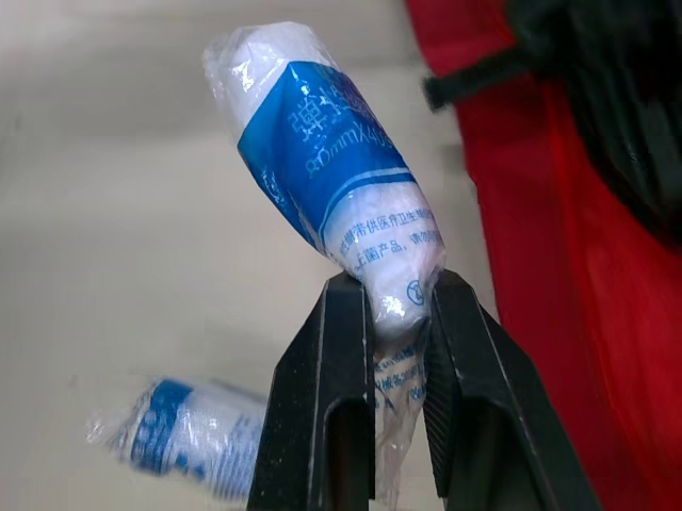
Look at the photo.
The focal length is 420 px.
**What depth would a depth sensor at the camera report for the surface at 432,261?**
About 0.080 m from the camera.

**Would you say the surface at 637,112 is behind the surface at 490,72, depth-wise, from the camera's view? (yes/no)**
No

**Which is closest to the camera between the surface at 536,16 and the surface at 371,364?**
The surface at 371,364.

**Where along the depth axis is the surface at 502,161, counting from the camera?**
I'd estimate 0.162 m.

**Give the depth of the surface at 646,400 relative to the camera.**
It's 0.131 m away.

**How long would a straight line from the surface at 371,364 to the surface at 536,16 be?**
0.121 m

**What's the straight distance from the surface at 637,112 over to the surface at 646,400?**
Estimated: 0.090 m.

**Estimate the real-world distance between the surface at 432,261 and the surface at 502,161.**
~0.102 m

